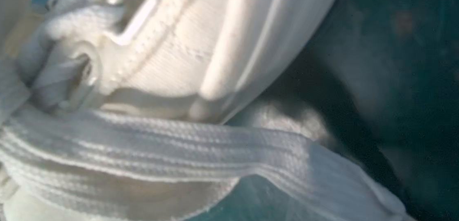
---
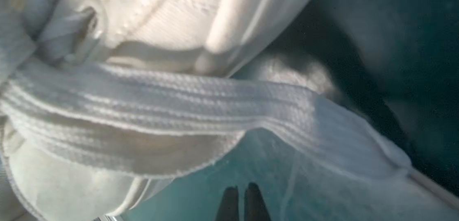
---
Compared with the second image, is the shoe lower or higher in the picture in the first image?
lower

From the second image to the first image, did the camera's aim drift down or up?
up

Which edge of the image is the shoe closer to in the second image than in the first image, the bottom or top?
top

